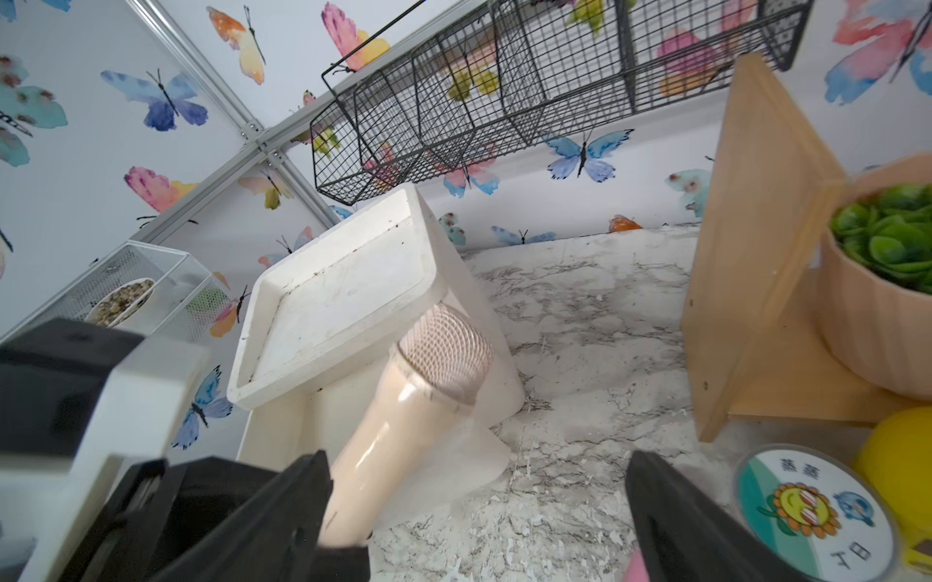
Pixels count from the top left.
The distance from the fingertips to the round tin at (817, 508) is 0.289 metres.
